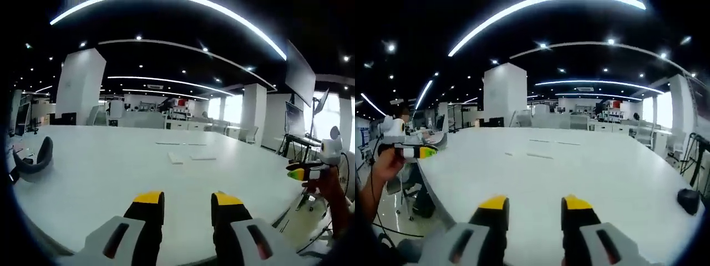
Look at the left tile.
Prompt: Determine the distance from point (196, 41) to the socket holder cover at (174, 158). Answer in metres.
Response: Roughly 2.943 metres.

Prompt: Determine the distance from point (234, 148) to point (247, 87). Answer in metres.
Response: Roughly 4.495 metres.

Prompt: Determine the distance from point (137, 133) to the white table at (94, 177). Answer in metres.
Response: Roughly 0.626 metres.

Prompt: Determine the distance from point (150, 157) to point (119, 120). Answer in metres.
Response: Roughly 2.158 metres.

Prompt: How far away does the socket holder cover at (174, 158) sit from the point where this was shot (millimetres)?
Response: Maybe 432 millimetres.

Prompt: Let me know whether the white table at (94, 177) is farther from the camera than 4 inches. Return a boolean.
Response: True

